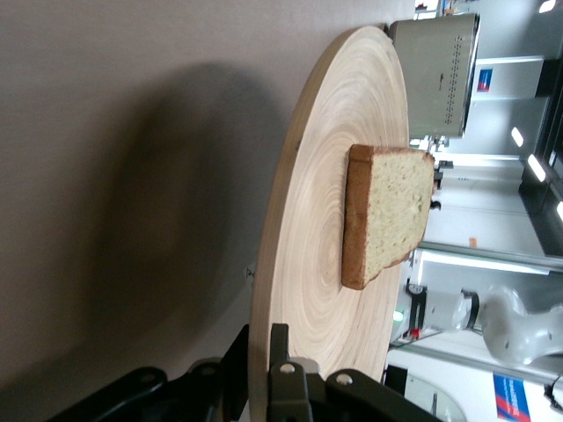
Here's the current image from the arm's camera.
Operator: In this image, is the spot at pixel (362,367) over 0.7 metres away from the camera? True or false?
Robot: false
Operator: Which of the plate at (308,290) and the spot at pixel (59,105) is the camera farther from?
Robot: the plate at (308,290)
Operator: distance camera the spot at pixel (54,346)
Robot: roughly 0.131 metres
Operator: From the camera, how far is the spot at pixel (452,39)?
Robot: roughly 0.696 metres
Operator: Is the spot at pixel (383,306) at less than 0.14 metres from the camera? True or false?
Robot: false
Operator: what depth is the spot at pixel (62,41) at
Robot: roughly 0.122 metres
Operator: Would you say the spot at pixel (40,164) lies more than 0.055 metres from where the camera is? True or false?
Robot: true
